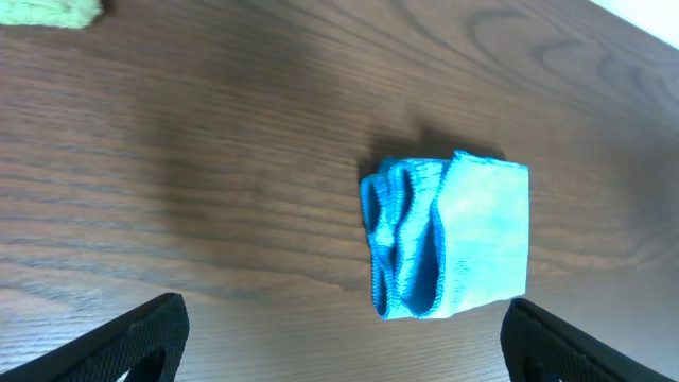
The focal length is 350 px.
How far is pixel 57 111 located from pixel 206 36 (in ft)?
0.316

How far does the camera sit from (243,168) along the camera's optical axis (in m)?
0.229

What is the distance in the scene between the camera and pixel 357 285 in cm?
25.9

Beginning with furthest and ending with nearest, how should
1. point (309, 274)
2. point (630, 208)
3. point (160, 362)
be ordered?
1. point (630, 208)
2. point (309, 274)
3. point (160, 362)

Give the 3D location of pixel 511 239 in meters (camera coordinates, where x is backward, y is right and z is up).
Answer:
(-0.290, 0.143, -0.040)

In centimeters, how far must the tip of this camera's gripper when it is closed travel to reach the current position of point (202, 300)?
14.7

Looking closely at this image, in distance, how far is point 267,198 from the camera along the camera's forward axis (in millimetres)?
234

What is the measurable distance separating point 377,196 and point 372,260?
0.051 metres

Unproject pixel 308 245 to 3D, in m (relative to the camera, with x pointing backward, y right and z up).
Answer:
(-0.245, -0.024, -0.038)

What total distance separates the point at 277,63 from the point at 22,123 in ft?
0.490

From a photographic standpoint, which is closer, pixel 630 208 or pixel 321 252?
pixel 321 252

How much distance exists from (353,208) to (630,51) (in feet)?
1.685

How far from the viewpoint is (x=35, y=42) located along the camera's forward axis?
0.184m

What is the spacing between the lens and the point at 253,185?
0.231m

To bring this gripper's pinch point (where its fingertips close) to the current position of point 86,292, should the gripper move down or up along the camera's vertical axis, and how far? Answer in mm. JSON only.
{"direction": "down", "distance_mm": 21}

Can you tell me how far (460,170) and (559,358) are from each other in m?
0.185

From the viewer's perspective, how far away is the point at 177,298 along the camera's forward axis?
0.304 ft

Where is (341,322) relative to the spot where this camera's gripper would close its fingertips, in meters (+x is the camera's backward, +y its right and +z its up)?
(-0.156, 0.000, -0.061)

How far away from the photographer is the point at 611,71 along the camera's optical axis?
1.518 feet

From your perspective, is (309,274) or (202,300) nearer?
(202,300)

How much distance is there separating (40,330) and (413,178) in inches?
8.76

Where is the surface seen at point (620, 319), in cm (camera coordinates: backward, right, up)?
(-41.9, 34.1, -15.8)

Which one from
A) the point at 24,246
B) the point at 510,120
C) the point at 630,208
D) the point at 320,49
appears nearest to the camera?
the point at 24,246

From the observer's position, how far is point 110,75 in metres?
0.199

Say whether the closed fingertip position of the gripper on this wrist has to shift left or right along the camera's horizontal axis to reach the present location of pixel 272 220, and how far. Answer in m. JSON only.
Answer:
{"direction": "left", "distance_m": 0.047}

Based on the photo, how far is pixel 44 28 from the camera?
0.610 feet

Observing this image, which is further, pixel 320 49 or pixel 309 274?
pixel 320 49
